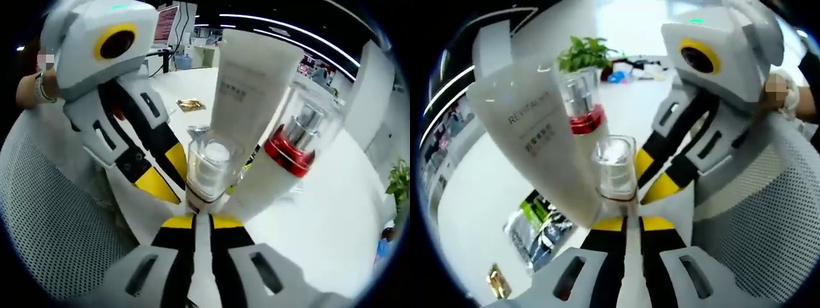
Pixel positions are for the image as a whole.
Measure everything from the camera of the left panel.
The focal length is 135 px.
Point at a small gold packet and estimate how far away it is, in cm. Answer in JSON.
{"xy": [191, 104], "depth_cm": 34.8}
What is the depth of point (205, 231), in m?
0.147
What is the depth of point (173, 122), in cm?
28.5
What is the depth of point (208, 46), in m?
2.655
